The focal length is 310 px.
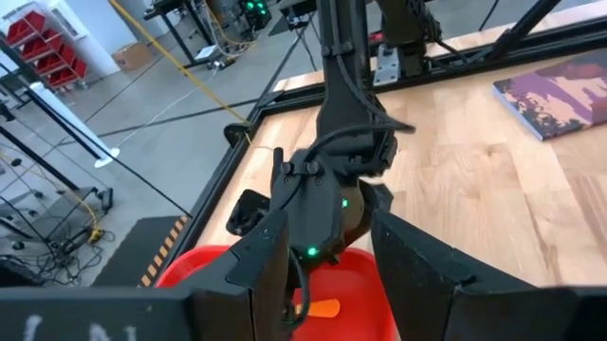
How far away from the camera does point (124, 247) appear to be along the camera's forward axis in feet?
7.622

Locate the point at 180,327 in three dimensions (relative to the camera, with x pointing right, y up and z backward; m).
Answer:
(-0.015, -0.018, -0.036)

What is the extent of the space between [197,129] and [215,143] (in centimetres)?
54.8

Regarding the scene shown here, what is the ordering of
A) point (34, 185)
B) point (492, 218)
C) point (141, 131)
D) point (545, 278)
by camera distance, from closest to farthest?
point (545, 278) < point (492, 218) < point (34, 185) < point (141, 131)

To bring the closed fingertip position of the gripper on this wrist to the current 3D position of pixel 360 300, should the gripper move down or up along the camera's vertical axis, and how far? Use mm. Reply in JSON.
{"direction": "down", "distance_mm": 132}

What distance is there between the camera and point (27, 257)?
2.559 meters

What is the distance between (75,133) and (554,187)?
436.7cm

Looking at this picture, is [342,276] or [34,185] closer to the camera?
[342,276]

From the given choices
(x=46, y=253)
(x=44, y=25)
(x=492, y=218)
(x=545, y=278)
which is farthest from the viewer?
(x=44, y=25)

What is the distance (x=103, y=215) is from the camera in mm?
2841

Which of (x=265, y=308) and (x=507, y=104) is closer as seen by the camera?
(x=265, y=308)

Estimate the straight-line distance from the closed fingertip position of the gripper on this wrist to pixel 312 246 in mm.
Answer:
126

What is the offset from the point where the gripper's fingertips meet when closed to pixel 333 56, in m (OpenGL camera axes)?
(0.016, 0.131, -0.182)

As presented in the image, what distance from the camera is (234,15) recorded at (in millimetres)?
5356

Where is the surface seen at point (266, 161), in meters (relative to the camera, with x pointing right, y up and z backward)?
(-0.083, 0.026, -0.656)

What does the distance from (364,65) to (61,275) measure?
10.019 ft

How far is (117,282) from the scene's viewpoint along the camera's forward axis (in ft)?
6.805

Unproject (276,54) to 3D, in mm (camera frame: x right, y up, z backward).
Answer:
(-399, 1619, -4165)

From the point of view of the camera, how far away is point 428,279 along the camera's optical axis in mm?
70

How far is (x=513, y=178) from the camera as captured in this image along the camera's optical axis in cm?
40.3

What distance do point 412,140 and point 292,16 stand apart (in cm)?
79.6

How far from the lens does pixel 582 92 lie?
454 millimetres

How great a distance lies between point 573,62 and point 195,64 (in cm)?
539.4

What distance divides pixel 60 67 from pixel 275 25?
164.04 inches

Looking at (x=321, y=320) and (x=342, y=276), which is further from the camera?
(x=342, y=276)

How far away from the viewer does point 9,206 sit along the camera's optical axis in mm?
2933

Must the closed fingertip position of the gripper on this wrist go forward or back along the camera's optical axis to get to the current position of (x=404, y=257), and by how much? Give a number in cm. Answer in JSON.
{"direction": "back", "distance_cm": 2.8}
